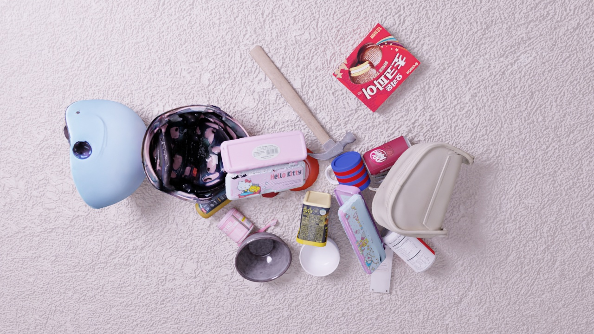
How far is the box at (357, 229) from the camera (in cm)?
101.8
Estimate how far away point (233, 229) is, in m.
1.077
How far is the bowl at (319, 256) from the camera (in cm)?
110.9
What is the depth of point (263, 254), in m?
1.073
